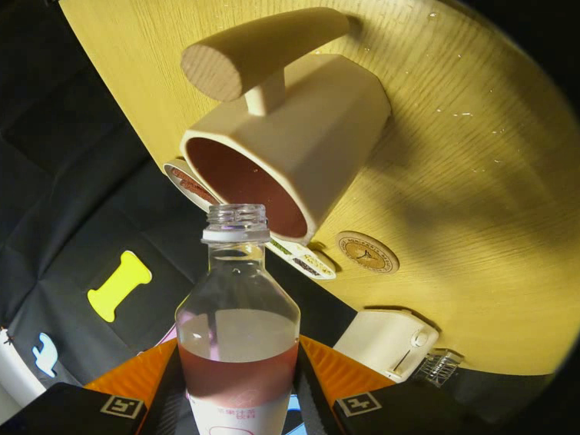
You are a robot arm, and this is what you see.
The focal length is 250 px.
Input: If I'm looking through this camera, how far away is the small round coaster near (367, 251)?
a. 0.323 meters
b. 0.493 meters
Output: a
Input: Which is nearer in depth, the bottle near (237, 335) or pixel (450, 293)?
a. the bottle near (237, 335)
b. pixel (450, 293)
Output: a
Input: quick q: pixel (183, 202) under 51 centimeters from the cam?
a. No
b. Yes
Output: a
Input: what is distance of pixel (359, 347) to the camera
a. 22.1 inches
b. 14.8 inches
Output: b
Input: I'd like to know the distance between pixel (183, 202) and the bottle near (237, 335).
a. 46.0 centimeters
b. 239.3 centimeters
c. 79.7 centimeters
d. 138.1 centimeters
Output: c
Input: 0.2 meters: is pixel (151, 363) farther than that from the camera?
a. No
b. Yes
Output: a
